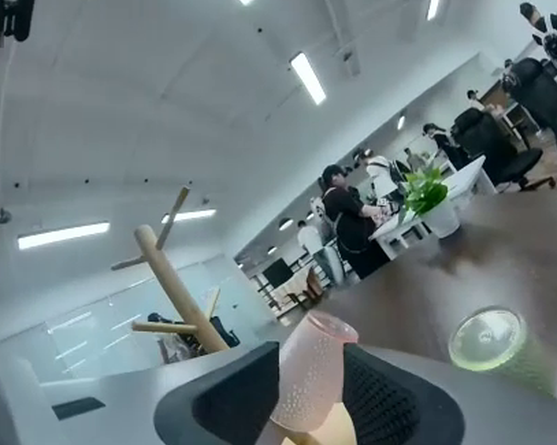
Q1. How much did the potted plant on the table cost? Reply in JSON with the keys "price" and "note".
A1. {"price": null, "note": "The price can't be told from the photo."}

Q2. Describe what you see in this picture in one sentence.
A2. A tilted view of a bright indoor space shows a pink cup between black gripper fingers, a wooden stand with pegs, a green plant, and several people working in the background.

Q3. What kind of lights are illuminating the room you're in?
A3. Bright white ceiling lights

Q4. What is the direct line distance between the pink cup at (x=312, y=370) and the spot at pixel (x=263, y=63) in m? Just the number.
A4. 3.79

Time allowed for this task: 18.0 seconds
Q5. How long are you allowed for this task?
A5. 18.0 seconds

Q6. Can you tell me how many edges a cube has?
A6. 12 edges

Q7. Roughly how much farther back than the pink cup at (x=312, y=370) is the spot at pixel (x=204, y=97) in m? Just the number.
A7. 2.76

